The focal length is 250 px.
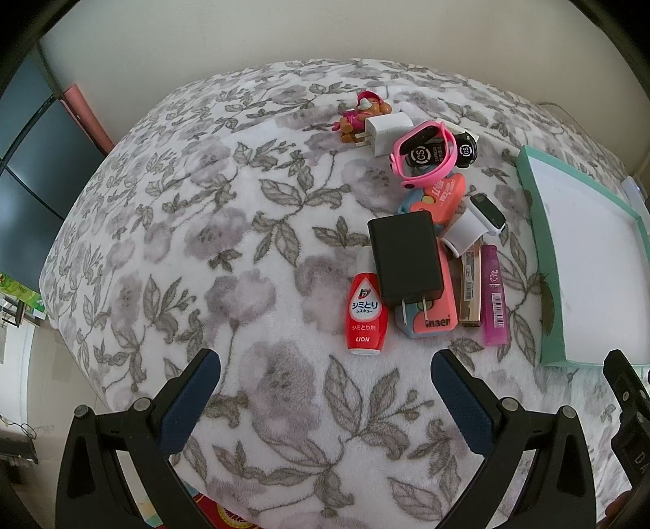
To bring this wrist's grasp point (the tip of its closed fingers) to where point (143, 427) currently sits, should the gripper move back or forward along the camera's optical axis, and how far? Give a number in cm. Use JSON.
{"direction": "back", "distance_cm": 8.1}

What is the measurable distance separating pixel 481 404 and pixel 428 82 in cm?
45.8

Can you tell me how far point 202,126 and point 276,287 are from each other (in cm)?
34.4

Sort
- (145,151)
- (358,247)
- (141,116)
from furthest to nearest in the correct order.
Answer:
(141,116) → (145,151) → (358,247)

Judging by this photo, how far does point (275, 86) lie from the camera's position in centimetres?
34.7

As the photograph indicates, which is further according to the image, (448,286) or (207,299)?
(207,299)

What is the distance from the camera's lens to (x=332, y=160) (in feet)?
0.79

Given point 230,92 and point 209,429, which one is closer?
point 209,429

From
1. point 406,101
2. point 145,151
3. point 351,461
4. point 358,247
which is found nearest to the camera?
point 351,461

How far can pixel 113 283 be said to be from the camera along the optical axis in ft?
0.75

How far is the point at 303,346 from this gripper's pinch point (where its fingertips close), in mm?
46

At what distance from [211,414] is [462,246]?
223 mm

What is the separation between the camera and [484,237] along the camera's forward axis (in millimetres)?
184

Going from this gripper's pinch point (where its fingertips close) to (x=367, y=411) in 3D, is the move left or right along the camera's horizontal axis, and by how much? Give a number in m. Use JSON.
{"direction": "right", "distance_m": 0.029}

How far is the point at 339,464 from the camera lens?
0.14 meters

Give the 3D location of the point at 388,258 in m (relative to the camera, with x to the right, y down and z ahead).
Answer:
(0.038, -0.013, 0.144)

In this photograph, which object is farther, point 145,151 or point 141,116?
point 141,116

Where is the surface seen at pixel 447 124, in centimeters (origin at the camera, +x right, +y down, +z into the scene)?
(13.3, -16.6, 20.6)

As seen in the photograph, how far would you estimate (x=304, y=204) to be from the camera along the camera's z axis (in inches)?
8.71

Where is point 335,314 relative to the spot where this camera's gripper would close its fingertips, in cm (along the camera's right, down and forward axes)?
(0.9, -1.0, 4.8)

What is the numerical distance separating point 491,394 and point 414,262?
88mm

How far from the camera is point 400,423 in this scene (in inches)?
5.58

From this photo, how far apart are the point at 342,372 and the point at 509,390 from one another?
0.13 metres

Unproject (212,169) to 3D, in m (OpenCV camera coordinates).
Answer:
(-0.138, -0.137, 0.267)

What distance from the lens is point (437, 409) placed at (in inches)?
5.56

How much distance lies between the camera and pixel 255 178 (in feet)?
0.81

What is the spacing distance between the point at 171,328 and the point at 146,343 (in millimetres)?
38
